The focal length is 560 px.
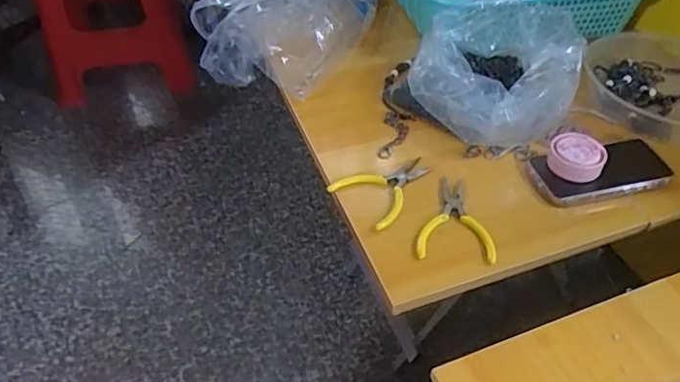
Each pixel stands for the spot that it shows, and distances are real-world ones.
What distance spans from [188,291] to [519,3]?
30.75 inches

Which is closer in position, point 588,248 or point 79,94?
point 588,248

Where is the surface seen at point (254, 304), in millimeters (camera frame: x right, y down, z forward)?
(-160, 215, 1076)

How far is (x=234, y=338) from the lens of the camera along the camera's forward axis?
3.360 feet

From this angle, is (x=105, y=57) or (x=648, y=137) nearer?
(x=648, y=137)

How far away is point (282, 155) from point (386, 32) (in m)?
0.610

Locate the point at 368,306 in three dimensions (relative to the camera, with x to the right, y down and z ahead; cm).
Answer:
(5.6, 22.1, 106.8)

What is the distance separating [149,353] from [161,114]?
755 millimetres

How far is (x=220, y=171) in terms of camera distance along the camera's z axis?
134.2 centimetres

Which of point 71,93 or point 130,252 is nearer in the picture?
point 130,252

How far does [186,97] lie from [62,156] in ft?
1.099

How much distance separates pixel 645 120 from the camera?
2.184 ft

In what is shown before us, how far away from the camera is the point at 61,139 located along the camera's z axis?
1411 mm

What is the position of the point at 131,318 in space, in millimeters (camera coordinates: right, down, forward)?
(-377, 232, 1056)

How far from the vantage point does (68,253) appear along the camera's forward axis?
1.167m

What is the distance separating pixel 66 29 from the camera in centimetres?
150.4

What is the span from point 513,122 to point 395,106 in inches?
6.27

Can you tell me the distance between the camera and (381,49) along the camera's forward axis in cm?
80.8

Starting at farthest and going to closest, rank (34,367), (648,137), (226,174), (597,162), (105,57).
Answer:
(105,57), (226,174), (34,367), (648,137), (597,162)

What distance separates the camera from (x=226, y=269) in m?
1.138

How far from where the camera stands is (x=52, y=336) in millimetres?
1034

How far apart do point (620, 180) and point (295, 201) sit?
2.606ft

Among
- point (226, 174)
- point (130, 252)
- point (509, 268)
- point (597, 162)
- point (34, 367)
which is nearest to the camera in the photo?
point (509, 268)
